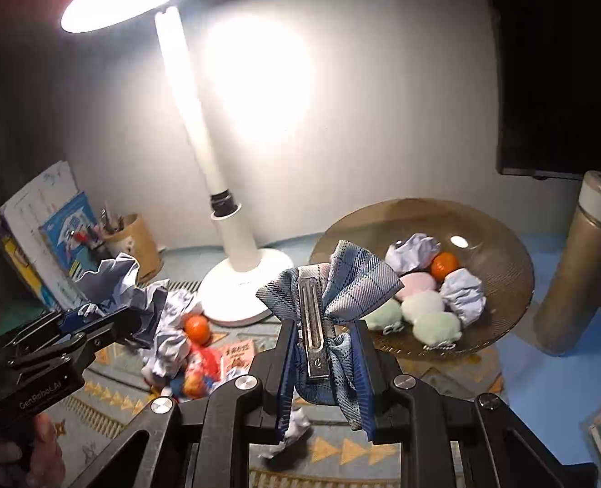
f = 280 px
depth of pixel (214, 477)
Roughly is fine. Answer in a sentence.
I'd estimate 4 cm.

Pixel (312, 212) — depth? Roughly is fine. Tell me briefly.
Approximately 45 cm.

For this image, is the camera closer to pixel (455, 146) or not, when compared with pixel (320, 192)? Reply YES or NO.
YES.

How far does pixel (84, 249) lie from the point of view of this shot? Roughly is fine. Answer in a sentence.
It's roughly 52 cm from the lens.

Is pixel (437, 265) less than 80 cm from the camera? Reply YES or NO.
YES.

